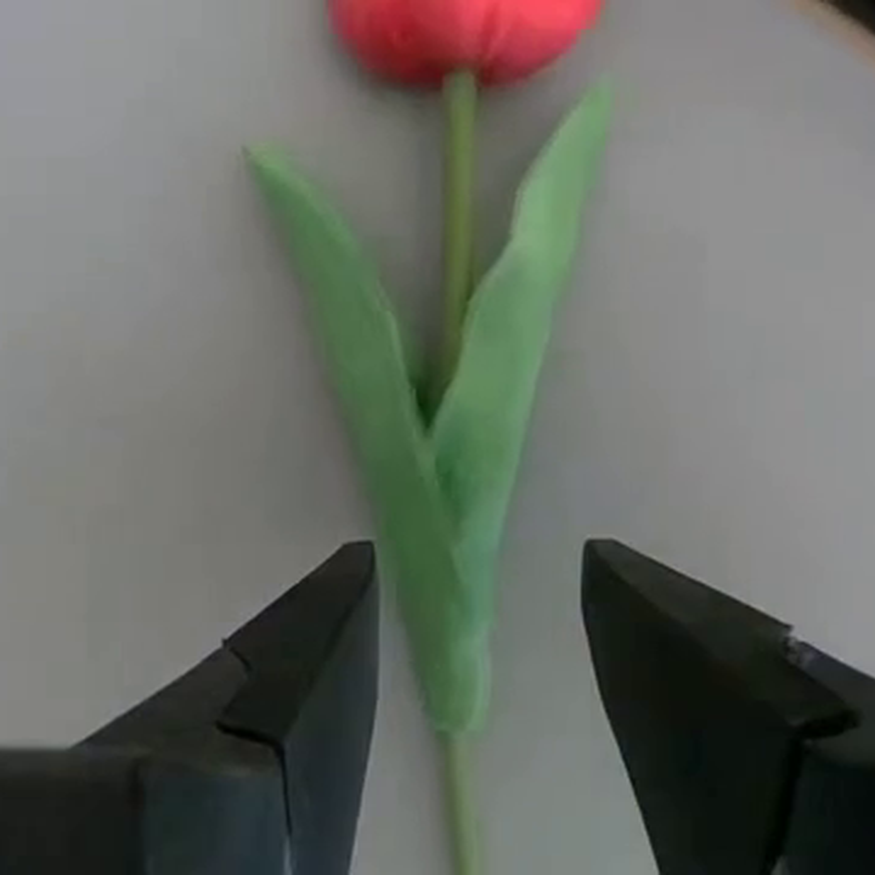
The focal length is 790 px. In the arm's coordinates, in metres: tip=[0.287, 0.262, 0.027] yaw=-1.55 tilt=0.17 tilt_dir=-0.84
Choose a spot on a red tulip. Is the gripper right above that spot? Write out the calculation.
Red tulip: pixel (414, 37)
Spot straight below the gripper: (448, 533)
Offset right in the image ≈ -0.005 m
Offset up in the image ≈ 0.074 m
Image right, in the arm's axes = (cos(yaw), sin(yaw)) = (cos(-1.55), sin(-1.55)) = (0.021, -1.000)
Image up, in the arm's axes = (-sin(yaw), cos(yaw)) = (1.000, 0.021)
Move = offset right × image right + offset up × image up = -0.005 × (0.021, -1.000) + 0.074 × (1.000, 0.021) = (0.074, 0.007) m
New position = tip + move = (0.287, 0.262) + (0.074, 0.007) = (0.361, 0.269) m
Distance to move = √(0.074² + 0.007²) = 0.074 m
Lined up (within 0.02 m)? 0.074 ≥ 0.02, so no
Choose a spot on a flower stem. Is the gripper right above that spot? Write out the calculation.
Flower stem: pixel (463, 81)
Spot straight below the gripper: (448, 533)
Offset right in the image ≈ 0.002 m
Offset up in the image ≈ 0.069 m
Image right, in the arm's axes = (cos(yaw), sin(yaw)) = (cos(-1.55), sin(-1.55)) = (0.021, -1.000)
Image up, in the arm's axes = (-sin(yaw), cos(yaw)) = (1.000, 0.021)
Move = offset right × image right + offset up × image up = 0.002 × (0.021, -1.000) + 0.069 × (1.000, 0.021) = (0.069, -0.001) m
New position = tip + move = (0.287, 0.262) + (0.069, -0.001) = (0.356, 0.261) m
Distance to move = √(0.069² + (-0.001)²) = 0.069 m
Lined up (within 0.02 m)? 0.069 ≥ 0.02, so no
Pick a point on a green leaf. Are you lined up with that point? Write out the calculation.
Green leaf: pixel (356, 324)
Spot straight below the gripper: (448, 533)
Offset right in the image ≈ -0.014 m
Offset up in the image ≈ 0.033 m
Image right, in the arm's axes = (cos(yaw), sin(yaw)) = (cos(-1.55), sin(-1.55)) = (0.021, -1.000)
Image up, in the arm's axes = (-sin(yaw), cos(yaw)) = (1.000, 0.021)
Move = offset right × image right + offset up × image up = -0.014 × (0.021, -1.000) + 0.033 × (1.000, 0.021) = (0.033, 0.015) m
New position = tip + move = (0.287, 0.262) + (0.033, 0.015) = (0.320, 0.277) m
Distance to move = √(0.033² + 0.015²) = 0.036 m
Lined up (within 0.02 m)? 0.036 ≥ 0.02, so no
